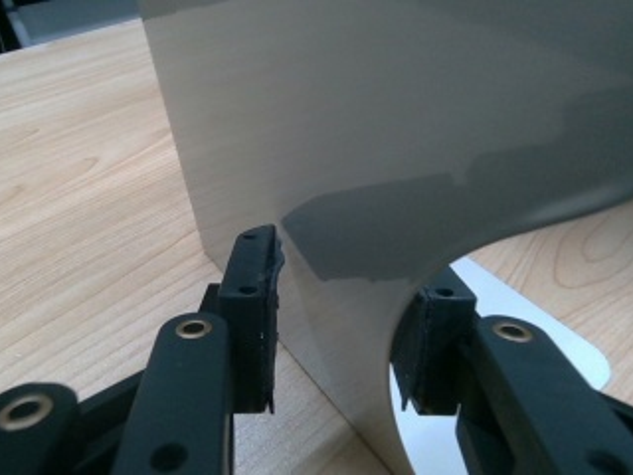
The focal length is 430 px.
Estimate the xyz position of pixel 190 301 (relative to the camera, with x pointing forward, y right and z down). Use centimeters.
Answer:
(16.8, -5.0, 2.6)

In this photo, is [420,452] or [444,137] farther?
[420,452]

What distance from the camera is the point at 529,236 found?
0.196 metres

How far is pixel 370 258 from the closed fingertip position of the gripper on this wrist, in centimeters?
3.5

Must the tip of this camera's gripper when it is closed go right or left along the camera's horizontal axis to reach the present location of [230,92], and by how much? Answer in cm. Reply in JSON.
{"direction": "left", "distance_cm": 2.1}

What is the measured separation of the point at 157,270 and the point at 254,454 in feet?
0.291

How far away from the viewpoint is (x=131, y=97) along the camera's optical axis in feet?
0.986

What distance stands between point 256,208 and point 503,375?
0.073 m

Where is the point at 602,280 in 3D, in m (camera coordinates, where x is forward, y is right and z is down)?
(0.178, 0.113, 0.017)

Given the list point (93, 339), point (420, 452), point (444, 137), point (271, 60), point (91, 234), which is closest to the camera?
point (444, 137)

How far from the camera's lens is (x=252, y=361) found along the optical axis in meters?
0.077

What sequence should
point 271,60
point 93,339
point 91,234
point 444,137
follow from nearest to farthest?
point 444,137
point 271,60
point 93,339
point 91,234

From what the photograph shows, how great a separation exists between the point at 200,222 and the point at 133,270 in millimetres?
38

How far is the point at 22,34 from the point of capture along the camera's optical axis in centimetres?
137.7

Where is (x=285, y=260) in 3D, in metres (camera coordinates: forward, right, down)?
(0.110, -0.008, 0.006)

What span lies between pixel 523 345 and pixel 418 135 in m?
0.037

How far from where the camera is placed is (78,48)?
1.230 feet

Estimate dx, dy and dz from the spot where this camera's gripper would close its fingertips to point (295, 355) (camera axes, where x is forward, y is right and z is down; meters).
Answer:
(0.029, -0.008, 0.032)

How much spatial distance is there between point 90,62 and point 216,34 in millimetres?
329

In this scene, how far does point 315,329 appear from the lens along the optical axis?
112mm

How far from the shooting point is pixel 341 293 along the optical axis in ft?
0.303

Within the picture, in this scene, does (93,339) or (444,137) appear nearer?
(444,137)

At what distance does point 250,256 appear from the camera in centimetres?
8.9

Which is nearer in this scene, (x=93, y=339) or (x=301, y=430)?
(x=301, y=430)

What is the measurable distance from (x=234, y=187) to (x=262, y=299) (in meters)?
0.056

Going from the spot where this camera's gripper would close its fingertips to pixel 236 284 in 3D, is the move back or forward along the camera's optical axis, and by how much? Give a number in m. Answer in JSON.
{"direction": "back", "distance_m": 0.036}

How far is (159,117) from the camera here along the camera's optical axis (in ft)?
0.915
